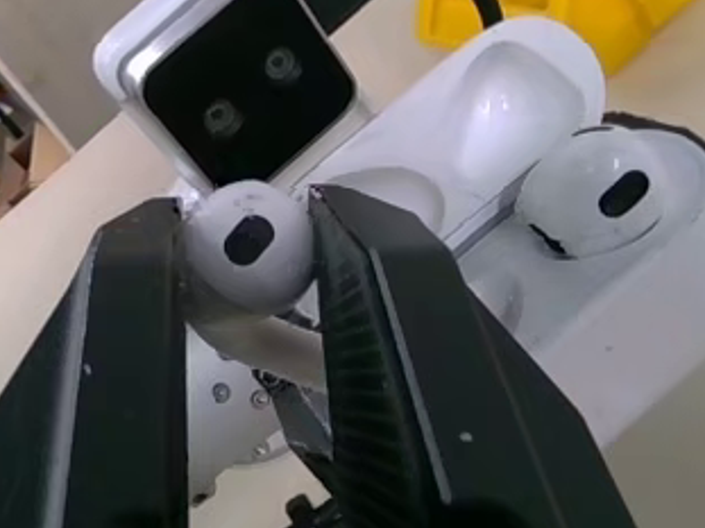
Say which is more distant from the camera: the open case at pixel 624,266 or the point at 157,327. the open case at pixel 624,266
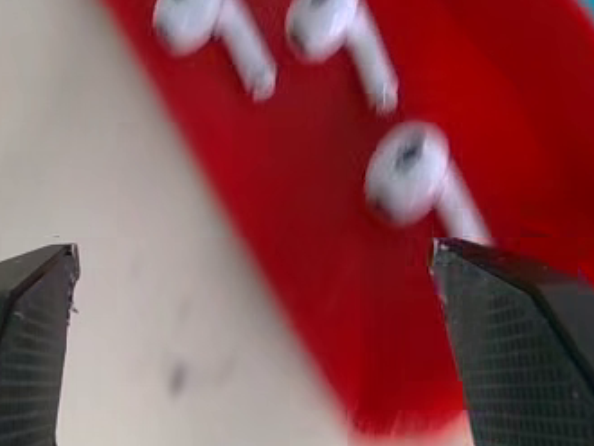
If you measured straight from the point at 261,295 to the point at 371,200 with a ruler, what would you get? 3 centimeters
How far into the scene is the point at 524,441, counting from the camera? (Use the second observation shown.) 8 centimeters
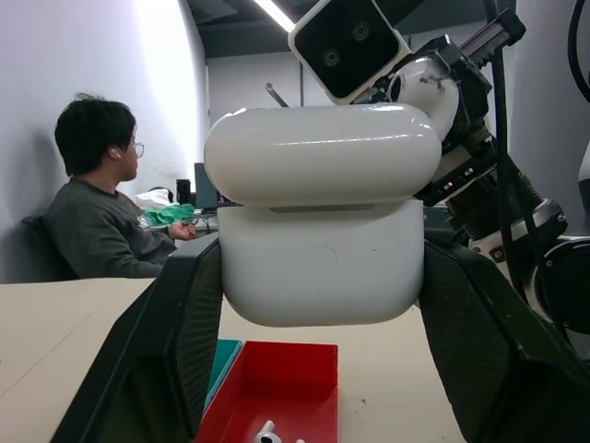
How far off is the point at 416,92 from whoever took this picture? 15 centimeters
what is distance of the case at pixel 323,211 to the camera 8 centimeters
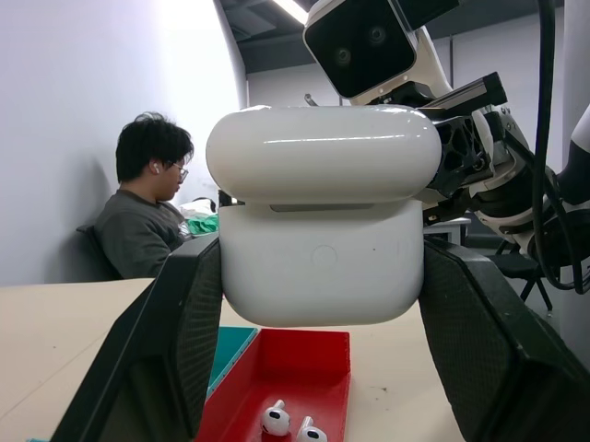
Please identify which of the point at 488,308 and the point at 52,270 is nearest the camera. the point at 488,308
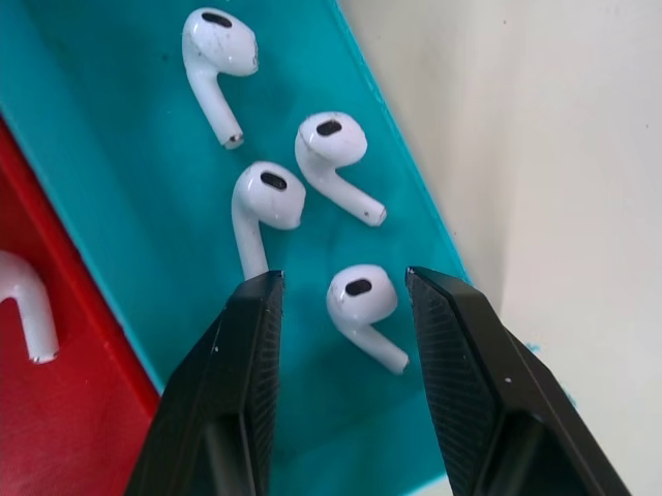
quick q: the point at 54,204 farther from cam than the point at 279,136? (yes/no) no
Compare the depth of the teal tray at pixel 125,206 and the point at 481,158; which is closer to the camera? the teal tray at pixel 125,206
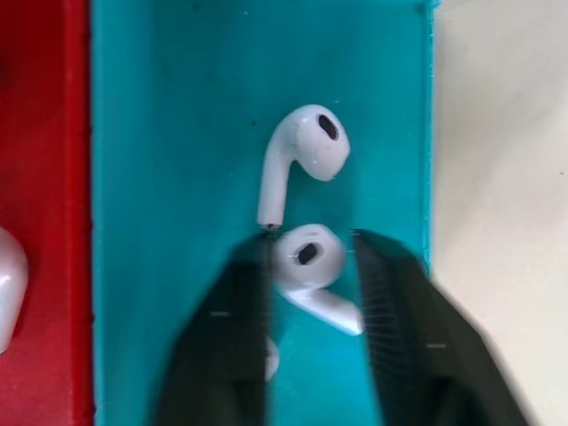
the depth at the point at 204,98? 11 centimeters
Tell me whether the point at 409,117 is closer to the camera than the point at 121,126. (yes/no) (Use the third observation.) yes
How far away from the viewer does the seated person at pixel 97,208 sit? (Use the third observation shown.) 86 centimeters
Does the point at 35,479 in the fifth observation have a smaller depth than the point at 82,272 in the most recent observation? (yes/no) no
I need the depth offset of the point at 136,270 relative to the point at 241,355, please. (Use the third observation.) 56 centimeters
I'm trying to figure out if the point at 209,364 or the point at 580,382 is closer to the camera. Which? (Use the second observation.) the point at 580,382
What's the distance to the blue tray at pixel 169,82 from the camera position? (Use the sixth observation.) 11 centimeters
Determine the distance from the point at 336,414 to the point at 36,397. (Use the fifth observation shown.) 8 centimeters
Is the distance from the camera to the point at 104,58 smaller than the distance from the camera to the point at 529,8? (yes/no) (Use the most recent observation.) yes
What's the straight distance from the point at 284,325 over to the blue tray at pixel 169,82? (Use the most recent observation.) 7 centimeters
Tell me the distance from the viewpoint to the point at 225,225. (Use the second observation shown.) 15 centimeters
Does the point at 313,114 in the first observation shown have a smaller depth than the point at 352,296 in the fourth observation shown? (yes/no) no
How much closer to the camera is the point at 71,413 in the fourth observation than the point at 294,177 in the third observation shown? 2 centimeters
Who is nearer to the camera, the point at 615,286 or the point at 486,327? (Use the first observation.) the point at 486,327
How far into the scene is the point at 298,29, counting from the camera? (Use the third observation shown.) 17 centimeters
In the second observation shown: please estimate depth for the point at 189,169 15 centimeters
